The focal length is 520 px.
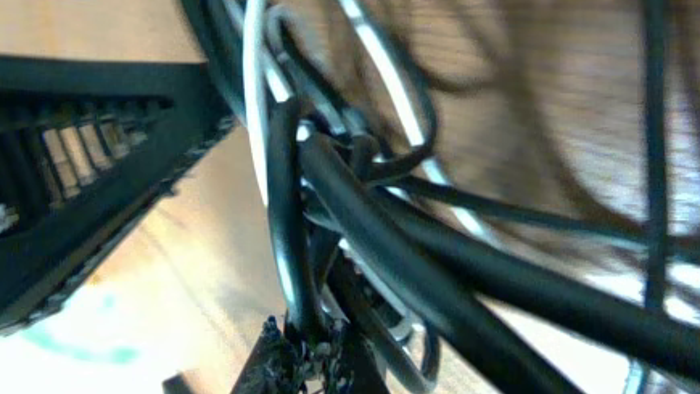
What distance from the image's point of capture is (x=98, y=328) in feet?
2.861

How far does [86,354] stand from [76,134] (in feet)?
2.950

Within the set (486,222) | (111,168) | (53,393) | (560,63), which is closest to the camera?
(111,168)

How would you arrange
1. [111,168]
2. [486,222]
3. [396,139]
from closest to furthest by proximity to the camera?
[111,168] < [486,222] < [396,139]

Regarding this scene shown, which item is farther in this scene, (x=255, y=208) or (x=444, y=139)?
(x=255, y=208)

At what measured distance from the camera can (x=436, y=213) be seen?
184 mm

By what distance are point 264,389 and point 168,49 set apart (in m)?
0.315

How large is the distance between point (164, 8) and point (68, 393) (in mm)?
808

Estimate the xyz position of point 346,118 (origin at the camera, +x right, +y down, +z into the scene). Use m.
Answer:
(-0.002, -0.030, 0.199)

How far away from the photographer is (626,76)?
0.125m

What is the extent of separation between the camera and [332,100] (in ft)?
0.651

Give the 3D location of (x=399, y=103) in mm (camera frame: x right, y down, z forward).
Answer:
(17, -33, 184)

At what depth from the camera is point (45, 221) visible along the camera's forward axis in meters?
0.104

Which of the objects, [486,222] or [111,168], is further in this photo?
[486,222]

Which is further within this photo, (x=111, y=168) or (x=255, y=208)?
(x=255, y=208)

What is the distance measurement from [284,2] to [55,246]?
0.509ft

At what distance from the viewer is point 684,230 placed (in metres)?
0.125

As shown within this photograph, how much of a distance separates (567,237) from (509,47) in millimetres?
54

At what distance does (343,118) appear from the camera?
0.198 metres

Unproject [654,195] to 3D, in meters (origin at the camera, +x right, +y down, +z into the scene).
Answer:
(0.070, -0.001, 0.128)

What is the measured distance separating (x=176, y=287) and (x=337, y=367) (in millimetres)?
429

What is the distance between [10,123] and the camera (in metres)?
0.105

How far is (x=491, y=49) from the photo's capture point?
0.150m
